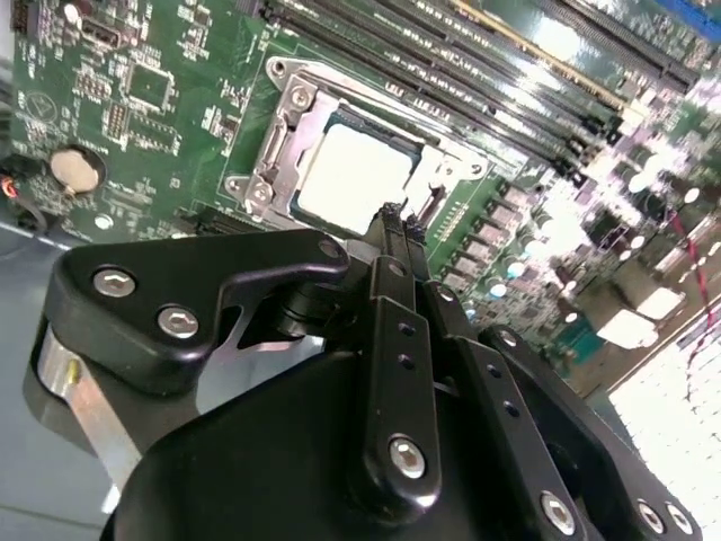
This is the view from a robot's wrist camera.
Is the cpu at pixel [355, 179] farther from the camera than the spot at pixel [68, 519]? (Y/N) Y
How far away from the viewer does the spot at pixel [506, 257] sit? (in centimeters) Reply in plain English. Seen from the camera, the spot at pixel [506, 257] lies at a depth of 22.4 cm.
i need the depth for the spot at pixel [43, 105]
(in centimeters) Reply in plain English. The distance between the lens and the spot at pixel [43, 105] is 18.6 cm.
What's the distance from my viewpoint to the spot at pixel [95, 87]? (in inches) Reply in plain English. The estimated depth of the spot at pixel [95, 87] from the camera is 7.2 in.
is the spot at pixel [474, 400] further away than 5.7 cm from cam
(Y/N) Y
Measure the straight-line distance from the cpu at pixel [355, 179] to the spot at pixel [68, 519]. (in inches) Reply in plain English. Going straight from the cpu at pixel [355, 179] to the spot at pixel [68, 519] covers 6.2 in.
